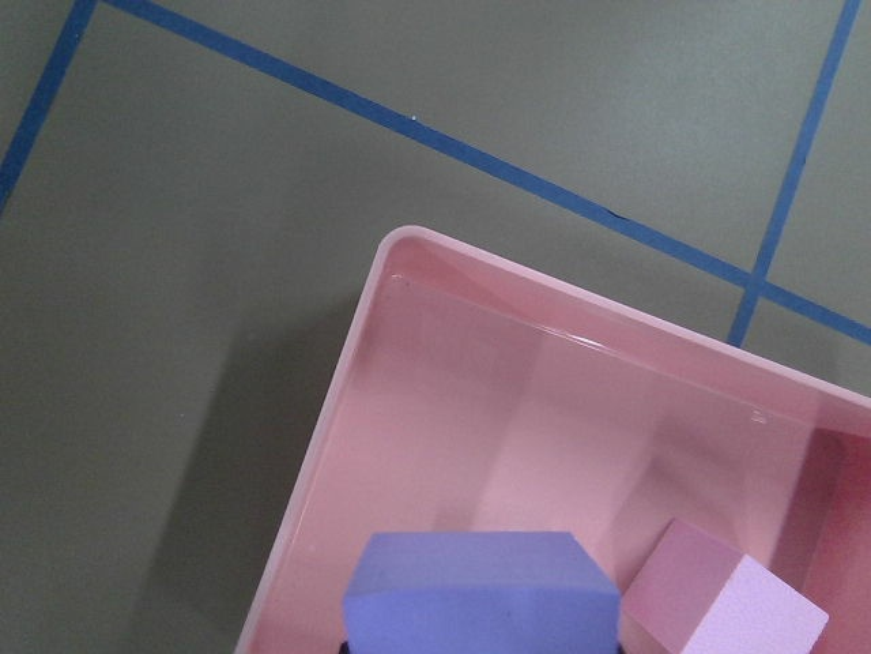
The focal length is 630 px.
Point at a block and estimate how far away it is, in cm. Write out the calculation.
Position in the image: (442, 592)
Edges: (346, 592), (617, 592)
Span in pixels = 617 - 346 = 271 px
Real span ≈ 6.2 cm
Depth = focal length × real span / span in pixels = 630 × 6.2 / 271 = 14.4 cm
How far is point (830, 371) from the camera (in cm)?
38.5
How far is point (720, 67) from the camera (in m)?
0.371
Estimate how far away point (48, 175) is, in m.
0.321
